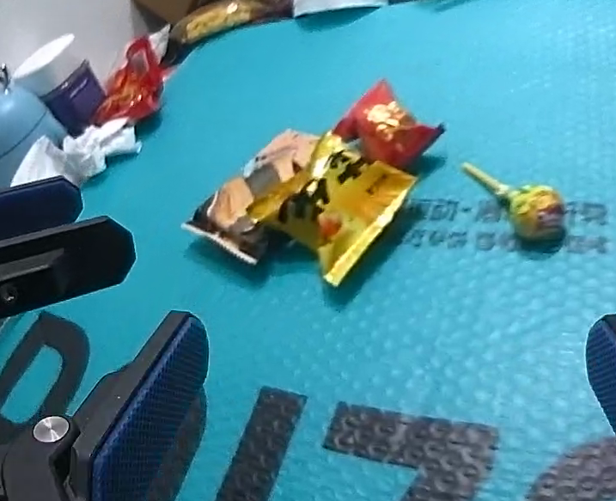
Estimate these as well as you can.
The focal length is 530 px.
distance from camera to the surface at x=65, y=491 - 0.069 meters
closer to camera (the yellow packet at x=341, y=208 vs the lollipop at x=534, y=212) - the lollipop
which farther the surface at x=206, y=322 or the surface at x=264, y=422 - the surface at x=206, y=322
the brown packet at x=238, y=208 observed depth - 0.307 meters
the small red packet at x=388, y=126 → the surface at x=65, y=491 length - 0.265 meters
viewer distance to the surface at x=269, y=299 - 0.283 meters
